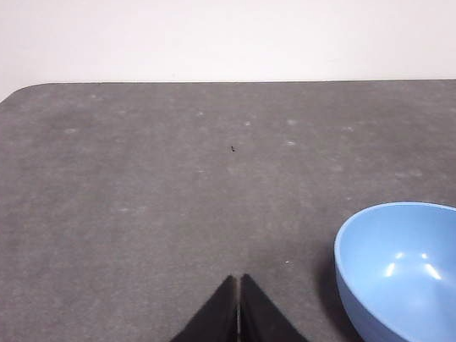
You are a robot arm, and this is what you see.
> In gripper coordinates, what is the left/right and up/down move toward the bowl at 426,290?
13.4 centimetres to the right, then 9.2 centimetres down
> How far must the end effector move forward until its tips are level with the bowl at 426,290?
13.2 centimetres
